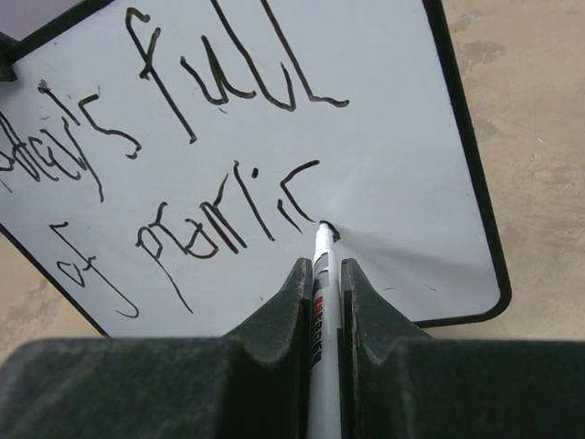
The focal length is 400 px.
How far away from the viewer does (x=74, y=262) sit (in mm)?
288

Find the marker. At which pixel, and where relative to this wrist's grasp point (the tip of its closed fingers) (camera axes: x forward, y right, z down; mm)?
[322,274], offset (-8, -3, -9)

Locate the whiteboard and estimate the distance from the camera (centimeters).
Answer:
(395, 138), 15.9 centimeters

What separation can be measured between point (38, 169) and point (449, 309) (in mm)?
243

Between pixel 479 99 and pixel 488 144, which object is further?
pixel 479 99

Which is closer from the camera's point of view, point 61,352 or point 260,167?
point 61,352

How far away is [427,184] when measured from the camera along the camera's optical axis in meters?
0.165

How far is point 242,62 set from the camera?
163mm

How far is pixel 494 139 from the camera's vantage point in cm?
27.7

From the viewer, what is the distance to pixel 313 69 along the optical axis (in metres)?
0.155

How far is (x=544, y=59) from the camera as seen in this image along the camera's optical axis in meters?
0.287

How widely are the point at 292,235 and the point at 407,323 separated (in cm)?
11.6

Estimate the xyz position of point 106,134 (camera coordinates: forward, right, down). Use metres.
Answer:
(0.211, -0.093, -0.043)

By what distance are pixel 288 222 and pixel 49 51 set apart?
0.440 feet

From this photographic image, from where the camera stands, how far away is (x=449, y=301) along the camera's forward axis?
19.6 centimetres

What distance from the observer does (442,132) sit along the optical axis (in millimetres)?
150

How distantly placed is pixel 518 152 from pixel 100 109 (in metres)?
0.258

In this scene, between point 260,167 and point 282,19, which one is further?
point 260,167

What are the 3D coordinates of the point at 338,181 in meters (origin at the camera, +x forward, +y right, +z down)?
(0.179, 0.021, -0.017)
